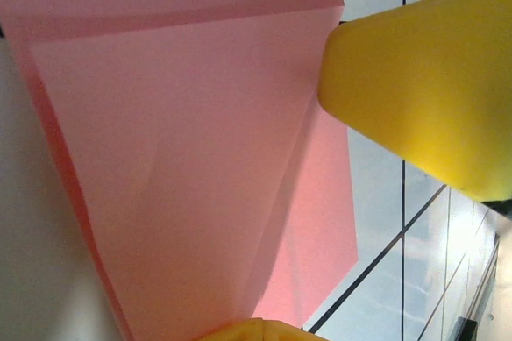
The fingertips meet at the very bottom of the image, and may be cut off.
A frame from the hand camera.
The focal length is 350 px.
Question: up or down in the picture so the gripper points at the pink sheet at <184, 123>
(1) up
(2) down
Answer: 1

Question: What's the sideways correction so the jaws line up with the pink sheet at <184, 123>? In centimeters, please.
Answer: 1.7 centimeters left

